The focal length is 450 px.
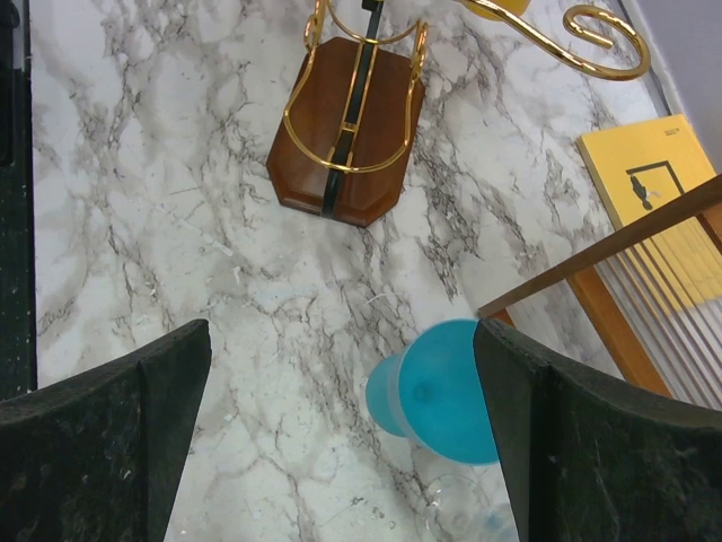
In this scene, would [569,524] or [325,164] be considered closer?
[569,524]

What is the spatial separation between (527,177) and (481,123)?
0.081m

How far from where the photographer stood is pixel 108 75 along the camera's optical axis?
461 millimetres

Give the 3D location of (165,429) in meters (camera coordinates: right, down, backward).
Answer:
(-0.050, 0.040, -0.112)

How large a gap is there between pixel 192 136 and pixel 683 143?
55.7cm

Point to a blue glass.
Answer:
(434, 390)

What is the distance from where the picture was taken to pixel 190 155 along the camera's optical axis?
448 mm

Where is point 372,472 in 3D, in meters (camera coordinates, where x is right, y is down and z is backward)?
(0.008, 0.174, -0.387)

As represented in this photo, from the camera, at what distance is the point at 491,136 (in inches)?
19.77

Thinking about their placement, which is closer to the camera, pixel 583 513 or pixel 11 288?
pixel 583 513

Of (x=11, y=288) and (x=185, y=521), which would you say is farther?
(x=11, y=288)

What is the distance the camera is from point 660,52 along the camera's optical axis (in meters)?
0.575

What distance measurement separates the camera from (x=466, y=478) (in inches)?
15.57

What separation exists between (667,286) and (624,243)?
304 mm

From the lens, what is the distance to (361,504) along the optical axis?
37.8 centimetres

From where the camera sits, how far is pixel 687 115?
0.549 m

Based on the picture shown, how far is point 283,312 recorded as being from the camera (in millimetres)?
416

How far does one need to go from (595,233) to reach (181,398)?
18.91 inches
